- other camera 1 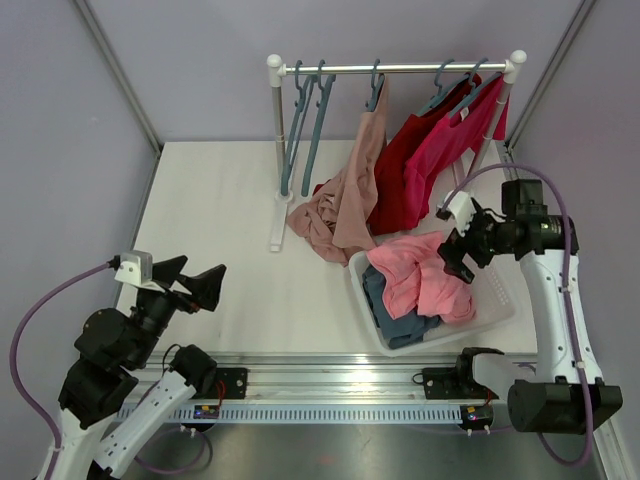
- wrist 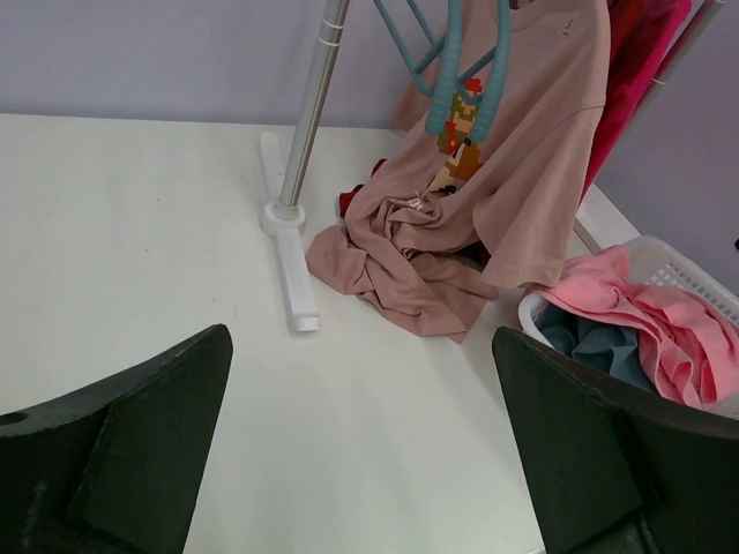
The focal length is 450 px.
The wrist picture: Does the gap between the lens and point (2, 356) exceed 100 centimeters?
no
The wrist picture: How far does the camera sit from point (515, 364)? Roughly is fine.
13 centimeters
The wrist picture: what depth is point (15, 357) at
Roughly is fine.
41 centimeters
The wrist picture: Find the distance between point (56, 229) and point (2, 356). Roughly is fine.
17 centimeters
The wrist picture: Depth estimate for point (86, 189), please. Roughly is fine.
57 centimeters
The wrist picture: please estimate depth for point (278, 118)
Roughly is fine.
78 centimeters
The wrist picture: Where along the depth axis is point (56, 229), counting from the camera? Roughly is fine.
52 centimeters
